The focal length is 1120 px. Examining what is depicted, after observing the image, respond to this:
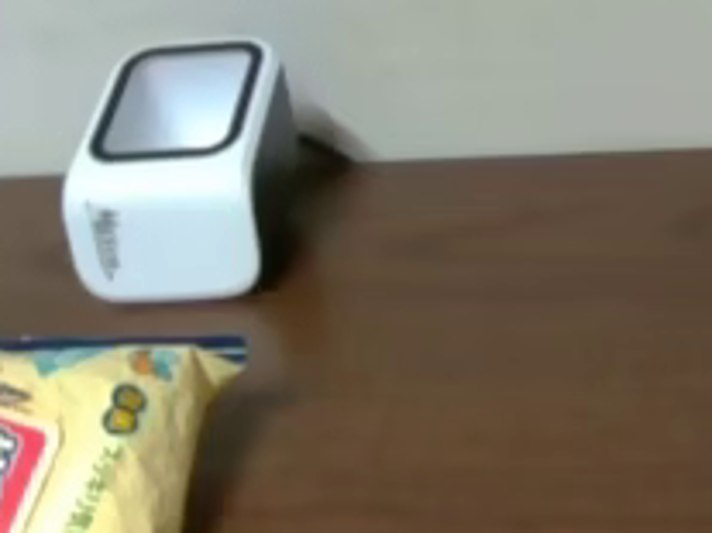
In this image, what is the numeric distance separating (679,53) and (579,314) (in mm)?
179

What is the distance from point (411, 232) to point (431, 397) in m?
0.15

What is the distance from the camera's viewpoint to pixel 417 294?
1.653 feet

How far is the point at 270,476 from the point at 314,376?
6.2 cm

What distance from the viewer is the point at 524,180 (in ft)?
1.93

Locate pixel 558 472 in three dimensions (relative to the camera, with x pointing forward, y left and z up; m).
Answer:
(0.377, -0.070, -0.071)

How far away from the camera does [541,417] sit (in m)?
0.41

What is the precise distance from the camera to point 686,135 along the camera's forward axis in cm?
58.1

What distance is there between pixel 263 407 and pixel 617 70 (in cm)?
26.6

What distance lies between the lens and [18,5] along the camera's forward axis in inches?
25.51

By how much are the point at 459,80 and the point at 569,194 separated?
0.09 meters

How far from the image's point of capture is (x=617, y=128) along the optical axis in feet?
1.94

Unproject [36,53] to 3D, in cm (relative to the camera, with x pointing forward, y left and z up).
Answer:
(65.9, 17.2, 11.7)

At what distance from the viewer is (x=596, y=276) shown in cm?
48.8

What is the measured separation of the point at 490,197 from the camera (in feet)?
1.90

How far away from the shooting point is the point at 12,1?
64.8 cm

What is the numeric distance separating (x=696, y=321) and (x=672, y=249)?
0.208ft

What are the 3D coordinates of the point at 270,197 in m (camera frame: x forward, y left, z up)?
(0.535, 0.037, 0.032)
